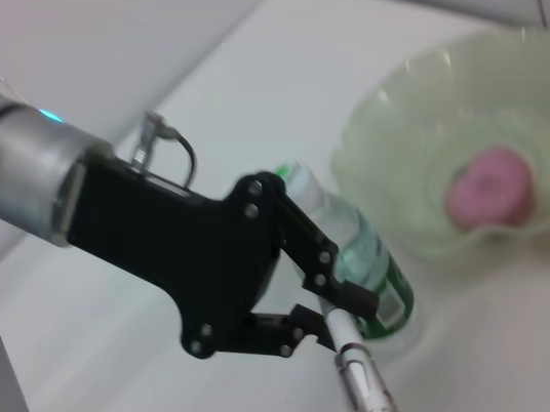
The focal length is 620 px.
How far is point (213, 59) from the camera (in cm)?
86.0
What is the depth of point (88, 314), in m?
0.682
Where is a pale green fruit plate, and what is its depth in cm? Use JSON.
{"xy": [407, 171], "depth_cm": 55.7}
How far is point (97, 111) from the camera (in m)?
0.847
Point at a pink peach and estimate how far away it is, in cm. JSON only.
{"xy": [498, 187], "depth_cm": 45.0}
